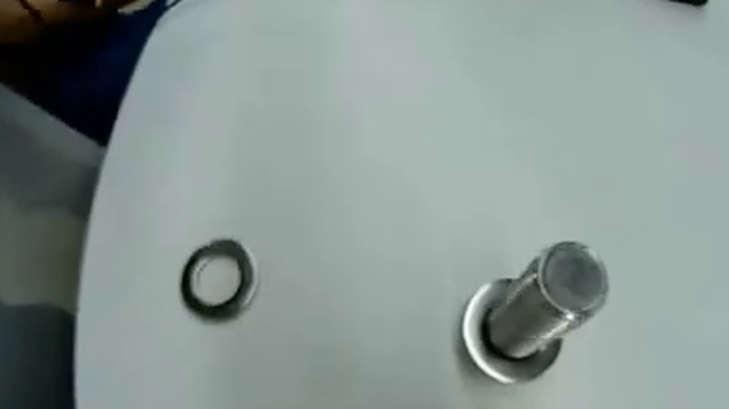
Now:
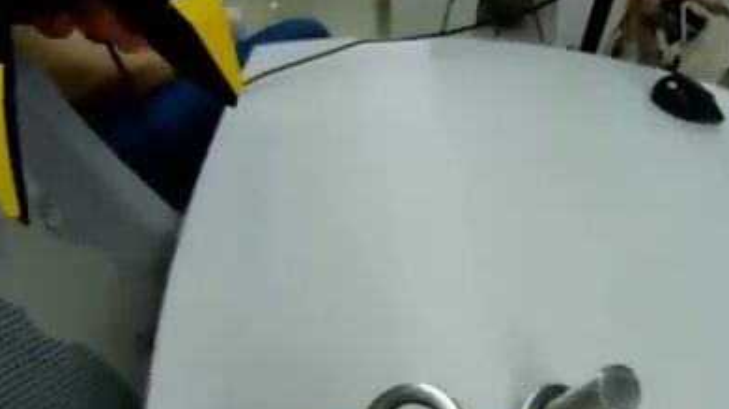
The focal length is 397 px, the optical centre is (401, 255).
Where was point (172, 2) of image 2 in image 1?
out of view
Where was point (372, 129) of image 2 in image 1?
[299, 23]
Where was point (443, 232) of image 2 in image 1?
[373, 114]
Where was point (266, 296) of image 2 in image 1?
[181, 210]
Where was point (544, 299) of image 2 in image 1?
[497, 180]
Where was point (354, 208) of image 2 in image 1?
[274, 103]
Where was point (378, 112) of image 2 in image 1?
[306, 6]
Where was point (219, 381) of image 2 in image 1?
[138, 311]
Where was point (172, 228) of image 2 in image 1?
[95, 162]
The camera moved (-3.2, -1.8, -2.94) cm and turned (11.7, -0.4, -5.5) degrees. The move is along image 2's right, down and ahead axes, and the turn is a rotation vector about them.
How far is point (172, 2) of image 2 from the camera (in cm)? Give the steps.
In image 1: out of view, so can't triangulate
Depth by eye ≈ 10.1 cm
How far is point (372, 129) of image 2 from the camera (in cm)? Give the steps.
In image 1: (299, 23)
Lens distortion: too large to triangulate
Depth by eye ≈ 28.0 cm
